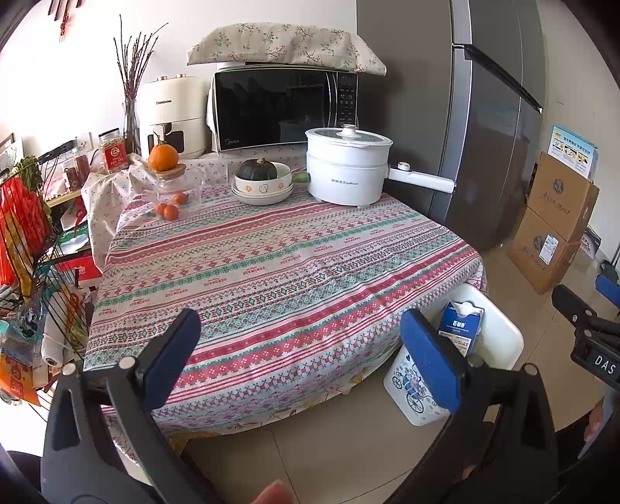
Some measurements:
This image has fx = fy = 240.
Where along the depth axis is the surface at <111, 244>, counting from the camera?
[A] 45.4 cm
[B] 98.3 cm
[A] 45.4 cm
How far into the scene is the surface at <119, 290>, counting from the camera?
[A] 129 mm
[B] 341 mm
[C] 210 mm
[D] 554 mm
[B] 341 mm
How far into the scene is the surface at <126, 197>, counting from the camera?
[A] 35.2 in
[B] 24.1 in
[B] 24.1 in
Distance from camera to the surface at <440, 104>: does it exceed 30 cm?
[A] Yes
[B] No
[A] Yes
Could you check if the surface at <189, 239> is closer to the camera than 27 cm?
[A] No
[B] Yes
[A] No
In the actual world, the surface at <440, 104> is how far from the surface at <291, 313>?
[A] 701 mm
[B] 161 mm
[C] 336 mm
[A] 701 mm
